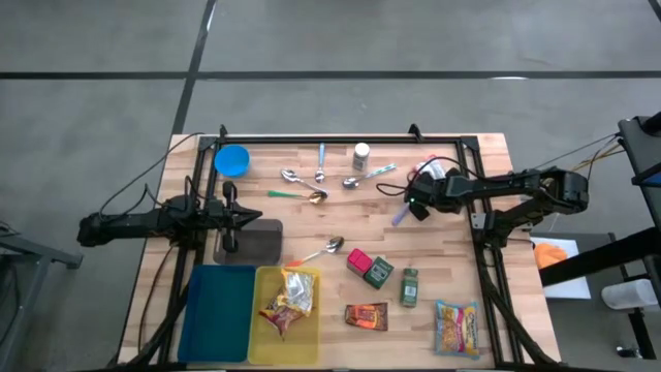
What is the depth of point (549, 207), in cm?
68.8
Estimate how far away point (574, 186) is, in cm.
66.9
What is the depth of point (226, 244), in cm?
83.0
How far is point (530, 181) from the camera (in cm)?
68.8
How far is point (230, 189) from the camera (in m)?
0.88
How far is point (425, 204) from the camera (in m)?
0.90
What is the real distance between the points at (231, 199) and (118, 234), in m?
0.33
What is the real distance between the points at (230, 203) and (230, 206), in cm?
0.9
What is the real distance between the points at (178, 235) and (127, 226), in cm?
12.4
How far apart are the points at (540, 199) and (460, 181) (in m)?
0.18
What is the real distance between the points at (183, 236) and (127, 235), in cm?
16.4
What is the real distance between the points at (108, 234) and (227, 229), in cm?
34.6
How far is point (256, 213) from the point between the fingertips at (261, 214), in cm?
1.5
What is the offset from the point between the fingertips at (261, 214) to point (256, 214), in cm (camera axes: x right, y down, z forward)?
-1.2, -0.1, -0.8
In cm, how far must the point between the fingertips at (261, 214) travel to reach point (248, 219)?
3.8
